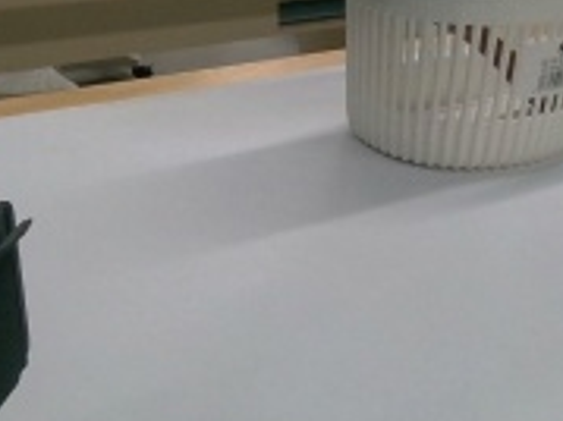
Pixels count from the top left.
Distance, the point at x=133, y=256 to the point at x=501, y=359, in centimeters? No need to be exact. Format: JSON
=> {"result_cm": 16}
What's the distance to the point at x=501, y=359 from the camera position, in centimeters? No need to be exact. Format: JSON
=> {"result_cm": 24}
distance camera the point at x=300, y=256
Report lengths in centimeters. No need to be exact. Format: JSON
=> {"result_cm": 30}
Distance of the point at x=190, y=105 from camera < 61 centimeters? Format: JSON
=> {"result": true}
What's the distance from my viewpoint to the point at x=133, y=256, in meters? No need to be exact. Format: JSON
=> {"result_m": 0.30}
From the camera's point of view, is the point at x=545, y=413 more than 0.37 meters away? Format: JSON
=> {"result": false}
